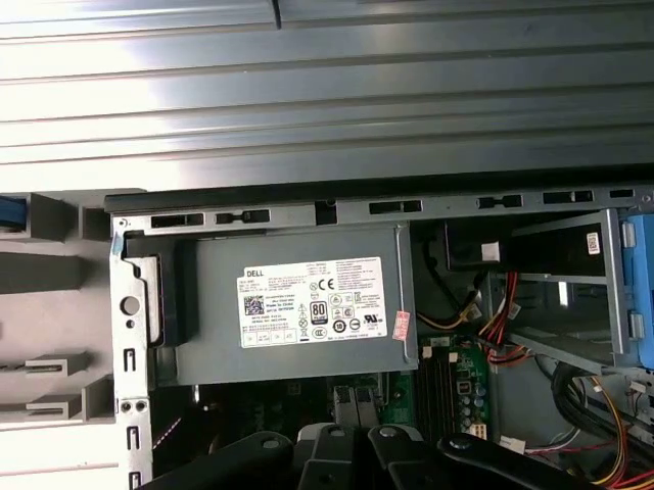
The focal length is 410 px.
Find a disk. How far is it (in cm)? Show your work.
Location: (7, 208)
Opposite edges: (13, 197), (13, 228)
Size in the image = 228 − 197 = 31 px
True size ≈ 2.4 cm
Distance = focal length × true size ÷ size in the image = 410 × 2.4 ÷ 31 = 31.7 cm
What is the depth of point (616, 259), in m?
0.212
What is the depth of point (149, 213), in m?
0.206
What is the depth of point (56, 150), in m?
0.375
